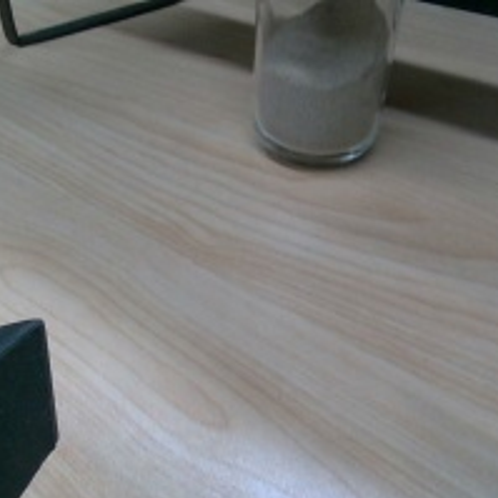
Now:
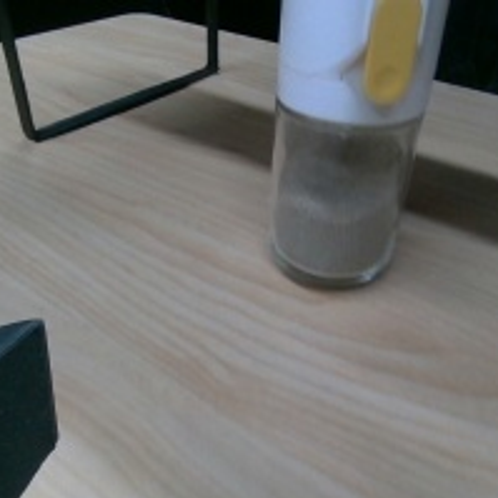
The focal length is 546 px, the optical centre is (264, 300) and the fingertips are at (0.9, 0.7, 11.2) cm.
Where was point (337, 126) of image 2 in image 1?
out of view
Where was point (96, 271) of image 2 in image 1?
[77, 152]
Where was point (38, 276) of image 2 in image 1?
[18, 155]
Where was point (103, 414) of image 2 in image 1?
[80, 266]
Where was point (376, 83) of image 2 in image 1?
out of view
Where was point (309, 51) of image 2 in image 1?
out of view
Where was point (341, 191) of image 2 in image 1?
[325, 59]
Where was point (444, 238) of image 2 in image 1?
[429, 131]
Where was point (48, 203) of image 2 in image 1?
[30, 97]
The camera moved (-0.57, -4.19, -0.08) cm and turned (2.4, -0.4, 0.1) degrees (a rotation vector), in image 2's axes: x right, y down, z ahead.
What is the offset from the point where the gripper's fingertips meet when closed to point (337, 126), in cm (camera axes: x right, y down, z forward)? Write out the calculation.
Match in image 1: out of view, so can't triangulate
Depth by eye ≈ 18.4 cm
Right of the camera = (x − centre x) × depth / focal length = (337 − 264) × 18.4 / 546 = 2.5 cm
Down from the camera = (y − centre y) × depth / focal length = (126 − 300) × 18.4 / 546 = -5.9 cm
From the fingertips = (right, down, depth) − fingertips = (2.5, -5.9, 18.4) − (0.9, 0.7, 11.2) = (1.6, -6.6, 7.2) cm
Between the fingers? no
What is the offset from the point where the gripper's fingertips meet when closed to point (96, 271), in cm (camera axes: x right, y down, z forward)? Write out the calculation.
Match in image 1: (77, 152)
Lens distortion: small
Without the rotation = (77, 152) rotated by (-2.4, 0.4, -0.1) degrees = (83, 177)
Disparity in y = 177 − 271 = -94 px
Pixels from centre = 177 − 300 = -123 px
Depth = (focal length × move down − pixels from centre × move ahead) / disparity = (546 × (-4.19) − (-123) × (-0.08)) / (-94) = (-2287.74 − 9.84) / (-94) = -2297.58 / (-94) = 24.4 cm
Right of the camera = (x − centre x) × depth / focal length = (96 − 264) × 24.4 / 546 = -7.5 cm
Down from the camera = (y − centre y) × depth / focal length = (271 − 300) × 24.4 / 546 = -1.3 cm
From the fingertips = (right, down, depth) − fingertips = (-7.5, -1.3, 24.4) − (0.9, 0.7, 11.2) = (-8.4, -2.0, 13.2) cm
Between the fingers? no
